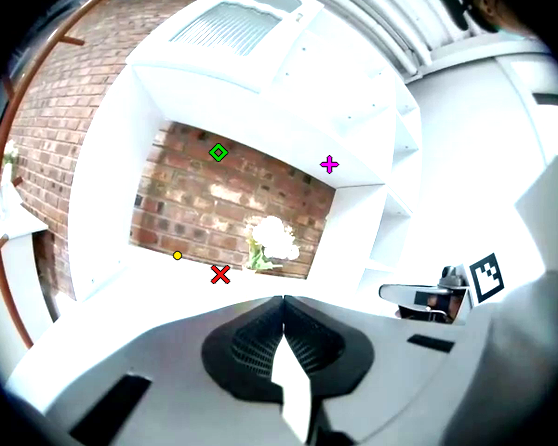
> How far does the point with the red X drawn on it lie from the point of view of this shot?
The range from the camera to the point with the red X drawn on it is 17.8 inches.
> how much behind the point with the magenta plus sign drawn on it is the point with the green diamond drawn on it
The depth gap between the point with the magenta plus sign drawn on it and the farther point with the green diamond drawn on it is 2.8 inches.
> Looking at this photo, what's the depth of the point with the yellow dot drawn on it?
The estimated depth of the point with the yellow dot drawn on it from the camera is 18.2 inches.
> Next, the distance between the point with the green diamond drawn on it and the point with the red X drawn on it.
The distance from the point with the green diamond drawn on it to the point with the red X drawn on it is 17.3 inches.
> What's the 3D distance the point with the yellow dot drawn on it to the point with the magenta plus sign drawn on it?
The point with the yellow dot drawn on it and the point with the magenta plus sign drawn on it sit about 24.5 inches from each other.
